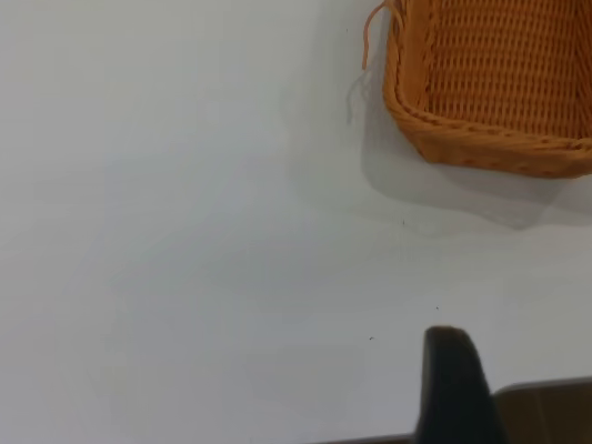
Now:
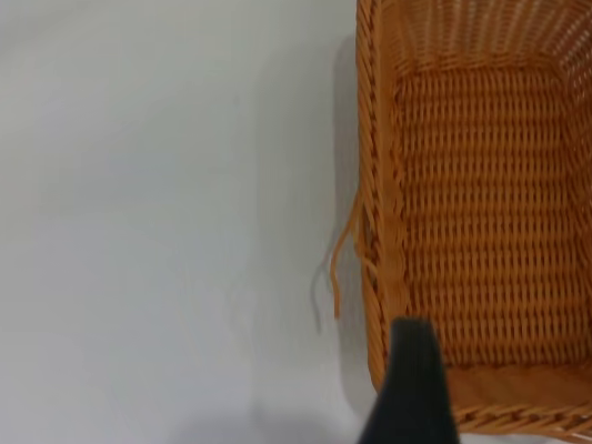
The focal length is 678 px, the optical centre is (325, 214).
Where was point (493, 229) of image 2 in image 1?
[507, 63]
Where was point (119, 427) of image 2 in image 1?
[178, 161]
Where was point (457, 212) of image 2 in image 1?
[478, 49]
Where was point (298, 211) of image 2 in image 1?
[347, 39]
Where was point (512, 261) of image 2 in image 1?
[519, 87]
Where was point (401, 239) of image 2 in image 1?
[428, 62]
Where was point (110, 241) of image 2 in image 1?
[194, 39]
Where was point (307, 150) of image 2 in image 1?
out of view
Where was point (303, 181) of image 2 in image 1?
[355, 20]
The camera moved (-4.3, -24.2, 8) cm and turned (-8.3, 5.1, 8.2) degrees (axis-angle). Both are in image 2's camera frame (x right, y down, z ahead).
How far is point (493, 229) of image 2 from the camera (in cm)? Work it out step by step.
Same point in image 1: (507, 63)
Lens distortion: small
Corrected for the turn = (507, 63) rotated by (8.3, -5.1, -8.2) degrees = (420, -61)
Parallax in y = -61 - 229 = -290 px
Pixels from centre = -61 - 214 = -275 px
Depth = (focal length * move down - pixels from centre * move ahead) / parallax = (678 * (-24.2) - (-275) * 8) / (-290) = (-16407.6 - (-2200)) / (-290) = -14207.6 / (-290) = 49.0 cm
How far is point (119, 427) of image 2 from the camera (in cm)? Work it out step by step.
Same point in image 1: (178, 161)
Lens distortion: small
Corrected for the turn = (178, 161) rotated by (8.3, -5.1, -8.2) degrees = (96, 85)
Parallax in y = 85 - 427 = -342 px
Pixels from centre = 85 - 214 = -129 px
Depth = (focal length * move down - pixels from centre * move ahead) / parallax = (678 * (-24.2) - (-129) * 8) / (-342) = (-16407.6 - (-1032)) / (-342) = -15375.6 / (-342) = 45.0 cm
